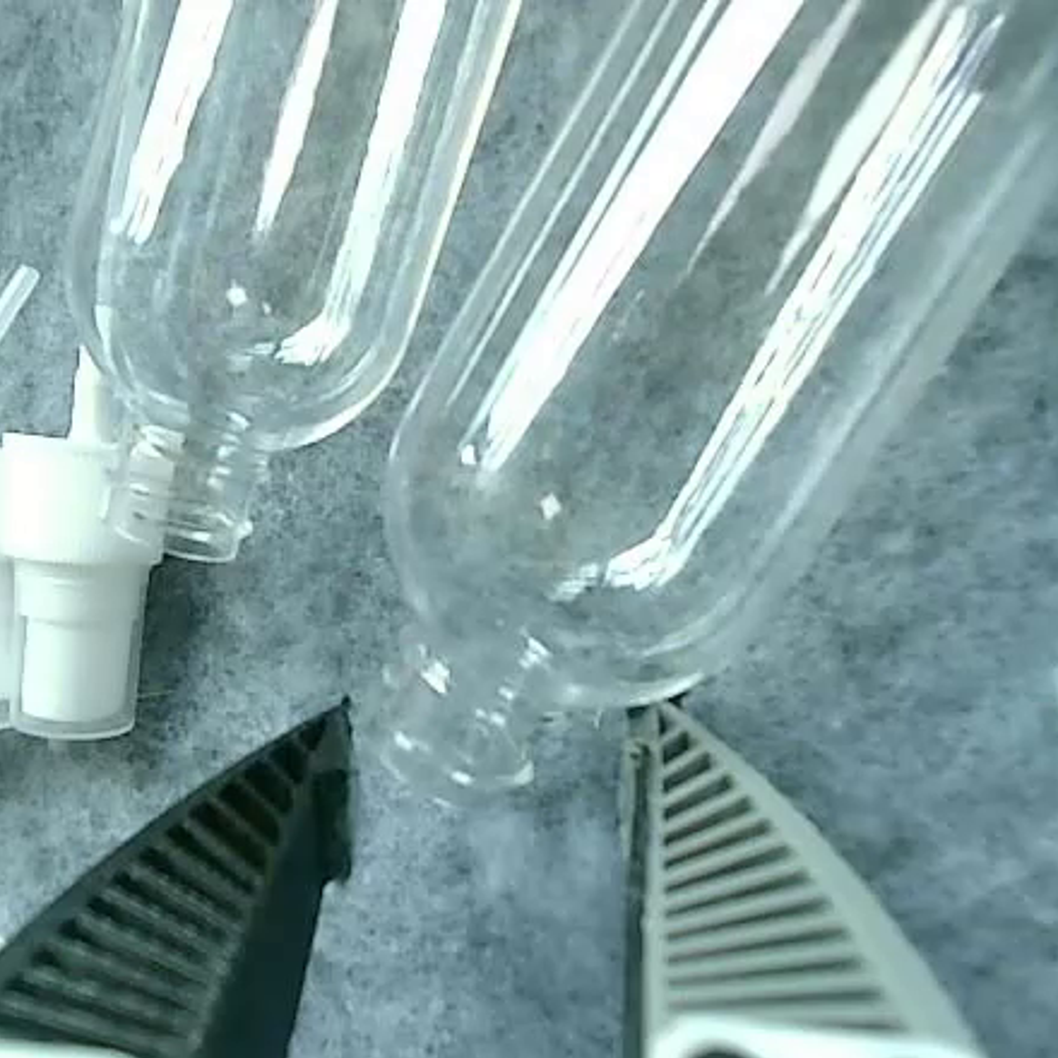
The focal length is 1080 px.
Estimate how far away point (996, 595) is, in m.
0.104
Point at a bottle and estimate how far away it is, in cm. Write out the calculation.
Pixel: (768, 222)
Endpoints: (517, 214), (869, 458)
Apparent size = √((869 - 517)² + (458 - 214)²) = 428 px
True size ≈ 4.7 cm
Distance from the camera = focal length · true size / apparent size = 1080 · 4.7 / 428 = 11.9 cm
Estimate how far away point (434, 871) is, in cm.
12.9
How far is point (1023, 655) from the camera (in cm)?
10.4
